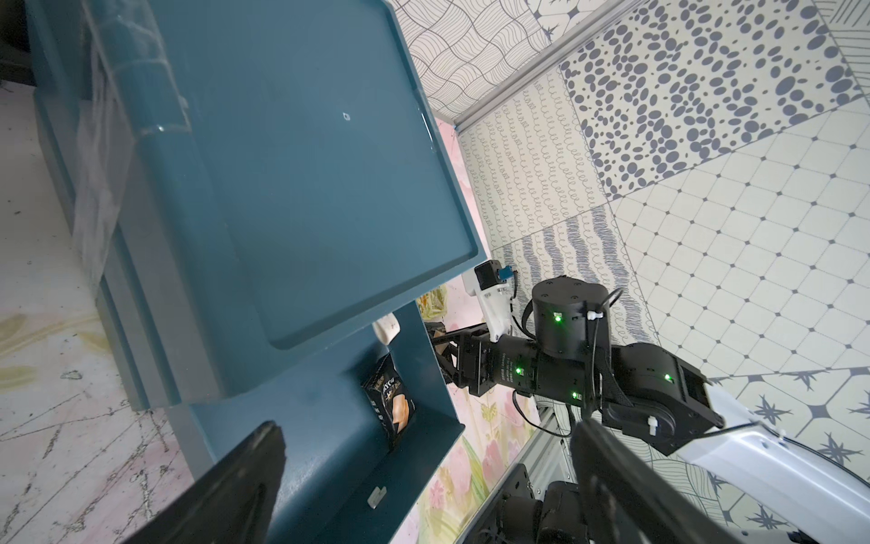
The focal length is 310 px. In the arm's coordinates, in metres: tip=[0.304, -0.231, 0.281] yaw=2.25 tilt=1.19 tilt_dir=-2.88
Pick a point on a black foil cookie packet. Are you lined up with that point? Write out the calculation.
Black foil cookie packet: at (391, 401)
Going straight down, the gripper lands at: (354, 443)
Error right in the image ≈ 0.161 m
Error up in the image ≈ 0.050 m
Image right, in the arm's axes = (cos(yaw), sin(yaw)) = (cos(2.25), sin(2.25)) = (-0.628, 0.778)
Image up, in the arm's axes = (-sin(yaw), cos(yaw)) = (-0.778, -0.628)
Move = error right × image right + error up × image up = 0.161 × (-0.628, 0.778) + 0.050 × (-0.778, -0.628) = (-0.140, 0.094) m
New position = tip + move = (0.304, -0.231) + (-0.140, 0.094) = (0.164, -0.137) m
Distance to move = √((-0.140)² + 0.094²) = 0.169 m
Lined up (within 0.02 m)? 0.169 ≥ 0.02, so no
